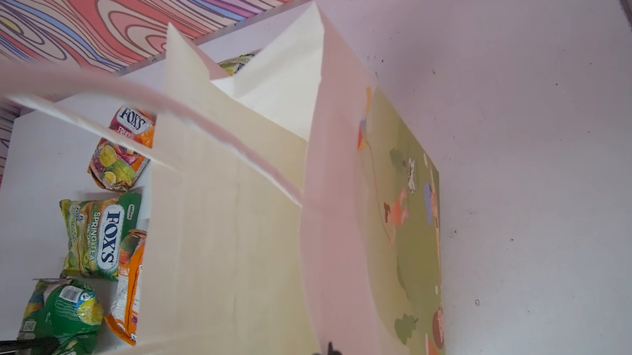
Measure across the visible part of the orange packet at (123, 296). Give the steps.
Physical span ~ 14.6 cm
Edge pixels: (120, 337), (130, 230)
Span in the image = sqrt((130 - 120)**2 + (337 - 230)**2) = 107 px
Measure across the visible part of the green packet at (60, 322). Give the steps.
Physical span ~ 12.4 cm
Edge pixels: (22, 322), (101, 322)
Span in the image = 101 - 22 = 79 px
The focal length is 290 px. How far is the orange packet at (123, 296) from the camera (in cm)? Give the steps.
Depth = focal length * physical span / span in the image = 290 * 14.6 / 107 = 39.6 cm
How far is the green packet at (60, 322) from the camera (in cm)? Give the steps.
Depth = focal length * physical span / span in the image = 290 * 12.4 / 79 = 45.5 cm
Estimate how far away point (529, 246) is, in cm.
30.0
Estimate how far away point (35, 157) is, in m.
0.62
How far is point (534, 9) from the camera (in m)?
0.35
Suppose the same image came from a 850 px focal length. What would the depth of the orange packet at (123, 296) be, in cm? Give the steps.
Depth = focal length * physical span / span in the image = 850 * 14.6 / 107 = 116.0 cm
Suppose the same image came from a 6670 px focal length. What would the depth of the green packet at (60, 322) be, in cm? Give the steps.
Depth = focal length * physical span / span in the image = 6670 * 12.4 / 79 = 1046.9 cm
